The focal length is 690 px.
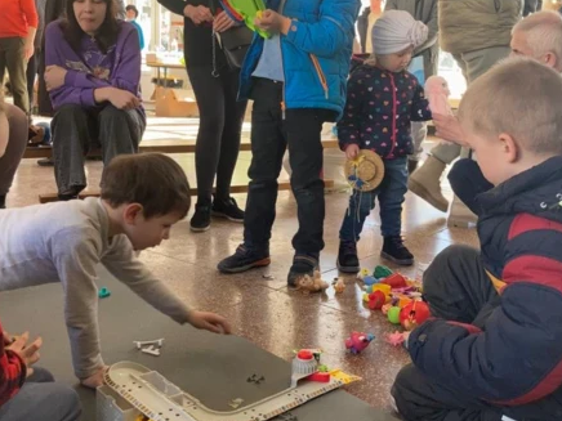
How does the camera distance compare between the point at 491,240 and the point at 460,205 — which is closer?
the point at 491,240

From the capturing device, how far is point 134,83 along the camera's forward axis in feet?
9.74

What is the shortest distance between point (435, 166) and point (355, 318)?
166 cm

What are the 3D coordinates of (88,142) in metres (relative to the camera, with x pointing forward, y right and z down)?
(2.92, -0.81, -0.29)

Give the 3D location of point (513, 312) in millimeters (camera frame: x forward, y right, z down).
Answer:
(1175, 395, 173)

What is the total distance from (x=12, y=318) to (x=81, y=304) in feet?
1.89

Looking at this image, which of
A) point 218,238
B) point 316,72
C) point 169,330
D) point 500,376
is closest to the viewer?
point 500,376

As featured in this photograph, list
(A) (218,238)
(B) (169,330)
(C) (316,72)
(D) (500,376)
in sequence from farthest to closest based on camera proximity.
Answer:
(A) (218,238) → (C) (316,72) → (B) (169,330) → (D) (500,376)

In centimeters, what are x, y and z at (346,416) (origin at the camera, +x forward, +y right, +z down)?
(158, 15, 47)

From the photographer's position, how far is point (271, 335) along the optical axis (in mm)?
2064

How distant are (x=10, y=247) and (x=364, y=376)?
3.07ft

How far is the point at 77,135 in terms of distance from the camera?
283 cm

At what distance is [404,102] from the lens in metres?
2.78

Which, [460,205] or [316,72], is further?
[460,205]

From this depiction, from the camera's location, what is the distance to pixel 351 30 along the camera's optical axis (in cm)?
244

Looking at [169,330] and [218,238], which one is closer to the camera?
[169,330]

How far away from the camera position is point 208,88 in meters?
3.07

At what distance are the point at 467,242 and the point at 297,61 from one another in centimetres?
136

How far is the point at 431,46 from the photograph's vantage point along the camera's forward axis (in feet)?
14.0

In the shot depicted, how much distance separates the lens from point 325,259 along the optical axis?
9.47ft

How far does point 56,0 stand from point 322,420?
8.96 feet

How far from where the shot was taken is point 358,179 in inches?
109

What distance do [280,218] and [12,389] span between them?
2.46 metres
